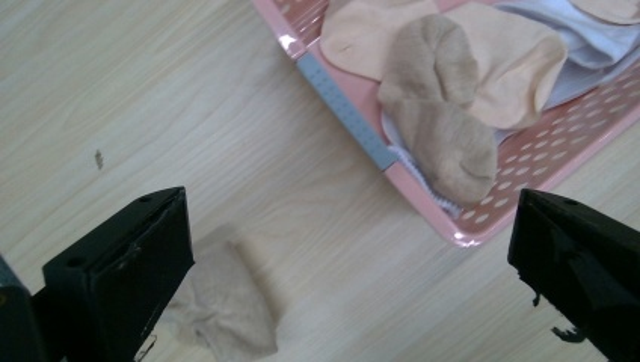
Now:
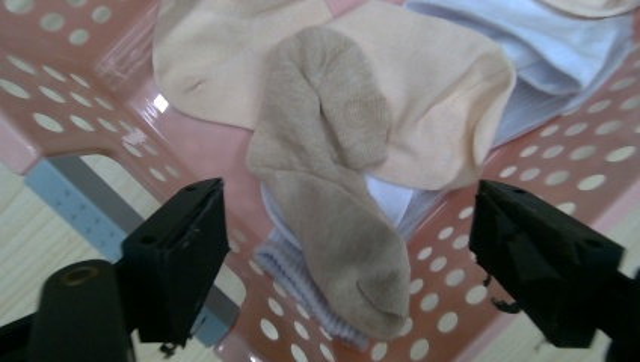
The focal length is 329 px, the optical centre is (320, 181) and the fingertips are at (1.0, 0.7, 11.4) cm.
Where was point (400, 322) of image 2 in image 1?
[489, 182]
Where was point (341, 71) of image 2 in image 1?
[450, 42]
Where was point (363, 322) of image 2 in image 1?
[462, 188]
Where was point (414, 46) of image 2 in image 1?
[498, 30]
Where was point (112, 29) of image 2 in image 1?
[301, 5]
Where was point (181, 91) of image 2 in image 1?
[335, 51]
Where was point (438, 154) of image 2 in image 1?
[509, 103]
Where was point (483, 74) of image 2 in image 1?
[544, 53]
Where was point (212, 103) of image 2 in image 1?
[354, 61]
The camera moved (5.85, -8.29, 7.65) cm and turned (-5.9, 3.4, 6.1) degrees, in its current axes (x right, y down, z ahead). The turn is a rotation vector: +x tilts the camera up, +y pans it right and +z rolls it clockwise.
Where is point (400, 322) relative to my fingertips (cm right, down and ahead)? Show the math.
In image 1: (489, 182)
Lens distortion: small
With the camera's turn undone = (489, 182) rotated by (5.9, -3.4, -6.1) degrees = (464, 132)
Shift in y = 132 - 322 = -190 px
Pixels from centre = 132 - 181 = -49 px
Depth = (focal length * move down - pixels from centre * move ahead) / shift = (329 * (-8.29) - (-49) * 7.65) / (-190) = (-2727.41 - (-374.85)) / (-190) = -2352.56 / (-190) = 12.4 cm
Right of the camera = (x - centre x) * depth / focal length = (400 - 320) * 12.4 / 329 = 3.0 cm
Down from the camera = (y - centre y) * depth / focal length = (322 - 181) * 12.4 / 329 = 5.3 cm
From the fingertips = (right, down, depth) - fingertips = (3.0, 5.3, 12.4) - (1.0, 0.7, 11.4) = (2.0, 4.6, 1.0) cm
Would closing now pinch that exact spot? no
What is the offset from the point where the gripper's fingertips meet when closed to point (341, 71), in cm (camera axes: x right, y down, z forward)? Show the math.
In image 1: (450, 42)
Lens distortion: small
With the camera's turn undone = (450, 42) rotated by (5.9, -3.4, -6.1) degrees = (416, -9)
Shift in y = -9 - 71 = -80 px
Pixels from centre = -9 - 181 = -190 px
Depth = (focal length * move down - pixels from centre * move ahead) / shift = (329 * (-8.29) - (-190) * 7.65) / (-80) = (-2727.41 - (-1453.5)) / (-80) = -1273.91 / (-80) = 15.9 cm
Right of the camera = (x - centre x) * depth / focal length = (341 - 320) * 15.9 / 329 = 1.0 cm
Down from the camera = (y - centre y) * depth / focal length = (71 - 181) * 15.9 / 329 = -5.3 cm
From the fingertips = (right, down, depth) - fingertips = (1.0, -5.3, 15.9) - (1.0, 0.7, 11.4) = (0.0, -6.0, 4.5) cm
Would closing now pinch that exact spot? no
